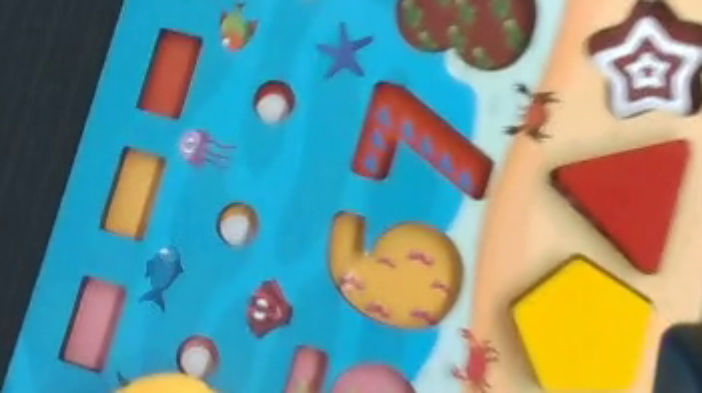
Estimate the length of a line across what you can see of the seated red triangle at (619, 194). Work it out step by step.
Actual size ≈ 3.2 cm
Edge pixels: (550, 177), (674, 209)
Size in pixels = sqrt((674 - 550)^2 + (209 - 177)^2) = 128 px
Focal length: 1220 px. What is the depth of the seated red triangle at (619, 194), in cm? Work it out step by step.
Depth = focal length * actual size / size in pixels = 1220 * 3.2 / 128 = 30.5 cm
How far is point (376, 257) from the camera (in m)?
0.336
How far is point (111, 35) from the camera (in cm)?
36.2
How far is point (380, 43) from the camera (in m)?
0.341
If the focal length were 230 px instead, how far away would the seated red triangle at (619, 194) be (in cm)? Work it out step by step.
Depth = focal length * actual size / size in pixels = 230 * 3.2 / 128 = 5.8 cm
